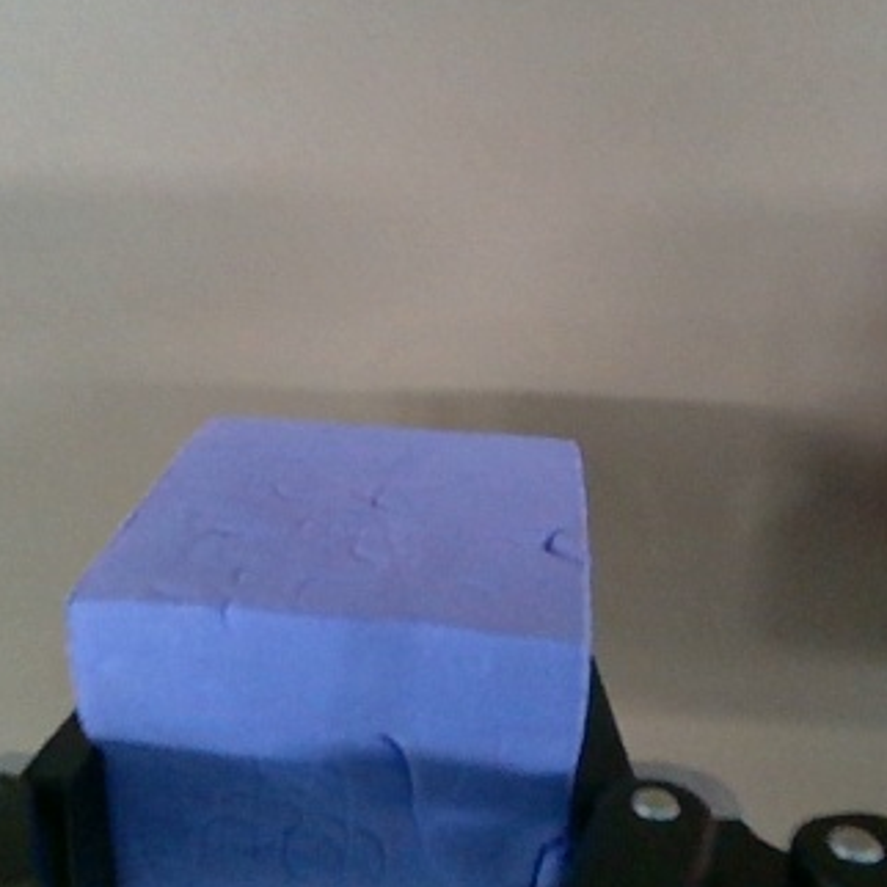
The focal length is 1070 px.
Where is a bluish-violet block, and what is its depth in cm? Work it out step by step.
Pixel: (331, 634)
Opposite edges: (78, 699), (585, 699)
Apparent size = 585 - 78 = 507 px
Physical size: about 5.8 cm
Depth = focal length * physical size / apparent size = 1070 * 5.8 / 507 = 12.2 cm
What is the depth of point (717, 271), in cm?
21.2
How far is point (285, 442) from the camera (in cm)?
16.6
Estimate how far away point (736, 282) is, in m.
0.213
